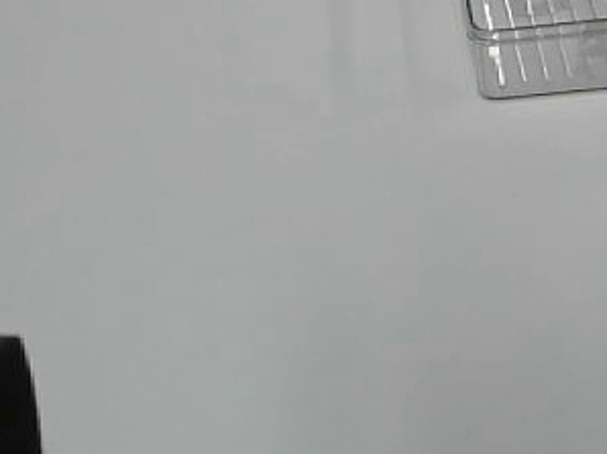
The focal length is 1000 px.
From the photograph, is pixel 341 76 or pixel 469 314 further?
pixel 341 76

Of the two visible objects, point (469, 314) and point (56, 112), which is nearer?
point (469, 314)

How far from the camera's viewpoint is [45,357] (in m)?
0.419

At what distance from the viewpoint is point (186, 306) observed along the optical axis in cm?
42.5

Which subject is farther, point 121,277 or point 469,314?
point 121,277

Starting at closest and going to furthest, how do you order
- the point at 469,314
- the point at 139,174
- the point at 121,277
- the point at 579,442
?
the point at 579,442
the point at 469,314
the point at 121,277
the point at 139,174

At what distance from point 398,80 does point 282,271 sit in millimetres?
119

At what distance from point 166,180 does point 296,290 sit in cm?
8.7

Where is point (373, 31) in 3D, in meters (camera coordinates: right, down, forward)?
(0.035, -0.100, 0.506)

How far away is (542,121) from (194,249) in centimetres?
16.9

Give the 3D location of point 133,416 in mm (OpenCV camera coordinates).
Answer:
(-63, 71, 399)

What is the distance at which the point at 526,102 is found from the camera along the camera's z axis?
0.467 meters

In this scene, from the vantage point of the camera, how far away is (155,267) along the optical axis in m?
0.438

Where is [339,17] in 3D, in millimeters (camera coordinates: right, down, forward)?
(18, -108, 514)

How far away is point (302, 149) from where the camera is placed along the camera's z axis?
46.6 centimetres

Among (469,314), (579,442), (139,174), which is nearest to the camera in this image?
(579,442)

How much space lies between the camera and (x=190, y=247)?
0.441 meters

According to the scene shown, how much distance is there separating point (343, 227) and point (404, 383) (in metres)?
0.079

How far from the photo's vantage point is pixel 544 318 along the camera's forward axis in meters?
0.400

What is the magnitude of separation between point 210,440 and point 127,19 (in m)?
0.241

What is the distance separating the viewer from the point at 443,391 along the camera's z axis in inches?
15.26

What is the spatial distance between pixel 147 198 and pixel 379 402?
145 mm

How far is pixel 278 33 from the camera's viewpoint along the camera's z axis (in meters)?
0.512
